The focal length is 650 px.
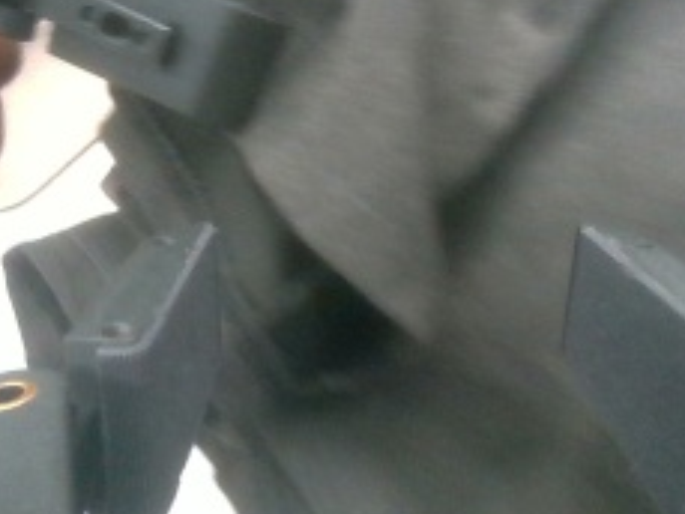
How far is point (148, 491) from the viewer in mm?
69

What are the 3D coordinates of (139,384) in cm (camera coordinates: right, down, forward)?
(-2.1, 1.3, 6.6)

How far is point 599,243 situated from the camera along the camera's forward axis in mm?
97

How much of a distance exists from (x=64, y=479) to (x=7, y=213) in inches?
12.35

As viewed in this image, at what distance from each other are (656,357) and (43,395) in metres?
0.073

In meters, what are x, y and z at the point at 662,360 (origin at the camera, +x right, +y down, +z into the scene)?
(0.041, 0.013, 0.084)

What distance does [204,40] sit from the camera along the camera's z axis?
106mm

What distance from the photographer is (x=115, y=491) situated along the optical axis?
0.067 meters

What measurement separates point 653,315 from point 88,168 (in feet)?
1.004

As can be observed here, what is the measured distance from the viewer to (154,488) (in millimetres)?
70

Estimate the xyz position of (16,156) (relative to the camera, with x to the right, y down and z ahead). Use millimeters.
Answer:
(-165, -51, 323)

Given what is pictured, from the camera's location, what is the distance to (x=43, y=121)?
323 millimetres

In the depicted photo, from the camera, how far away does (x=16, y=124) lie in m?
0.322

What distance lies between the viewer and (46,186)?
33.2 cm

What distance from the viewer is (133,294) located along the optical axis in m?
0.074

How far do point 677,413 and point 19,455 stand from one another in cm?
7.4

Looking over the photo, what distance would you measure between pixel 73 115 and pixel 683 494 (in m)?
0.321
